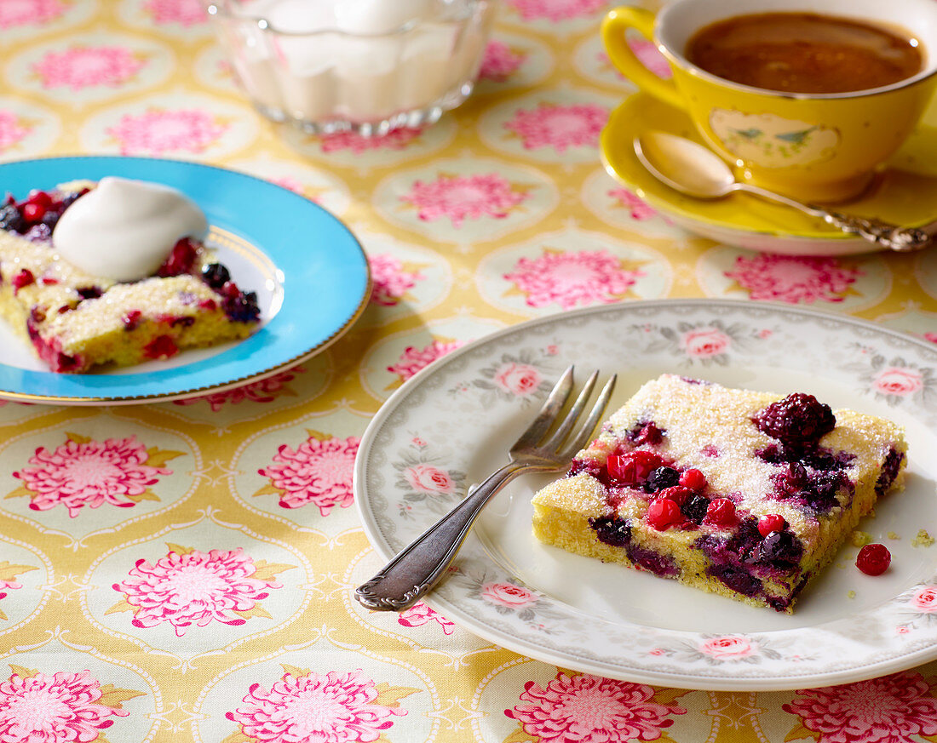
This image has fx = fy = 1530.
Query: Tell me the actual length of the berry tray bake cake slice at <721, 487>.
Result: 102 mm
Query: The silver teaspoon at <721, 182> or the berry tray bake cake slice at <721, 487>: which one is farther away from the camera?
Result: The silver teaspoon
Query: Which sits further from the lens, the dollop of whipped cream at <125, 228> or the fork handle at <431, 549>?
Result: The dollop of whipped cream
